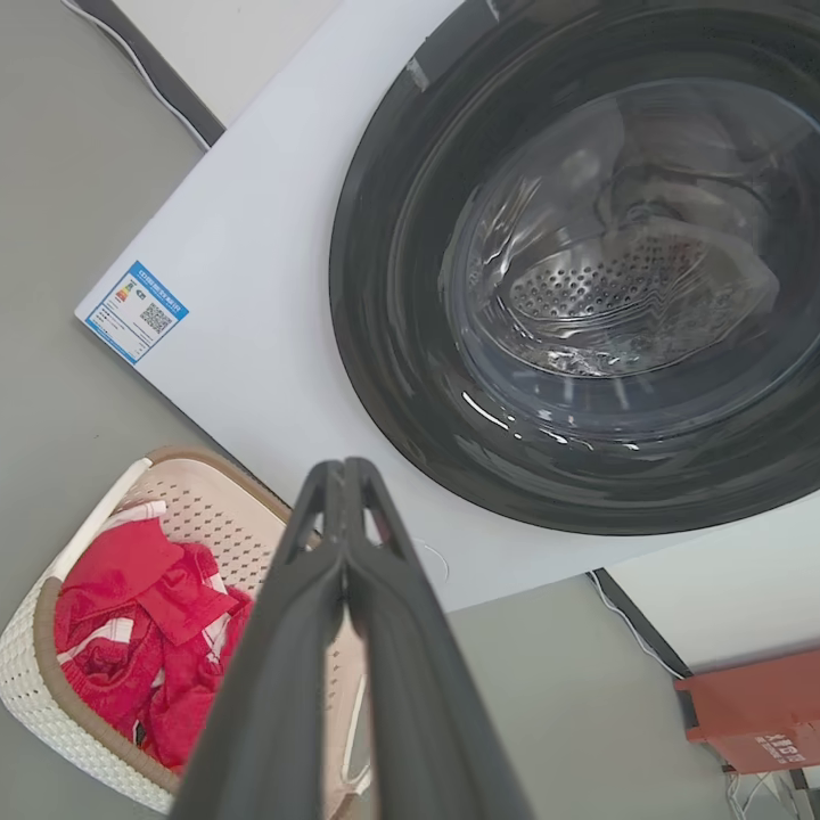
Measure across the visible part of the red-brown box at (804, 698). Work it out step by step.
Actual span ≈ 32.9 cm
Opposite edges: (797, 652), (814, 765)
Span in pixels = √((814 − 797)² + (765 − 652)²) = 114 px
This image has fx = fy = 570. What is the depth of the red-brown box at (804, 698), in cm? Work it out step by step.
Depth = focal length × actual span / span in pixels = 570 × 32.9 / 114 = 164.5 cm
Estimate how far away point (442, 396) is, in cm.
54.6
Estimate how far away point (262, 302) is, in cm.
55.6
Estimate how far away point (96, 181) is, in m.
0.794
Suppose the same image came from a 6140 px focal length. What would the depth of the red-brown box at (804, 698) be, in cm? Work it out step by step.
Depth = focal length × actual span / span in pixels = 6140 × 32.9 / 114 = 1772.0 cm
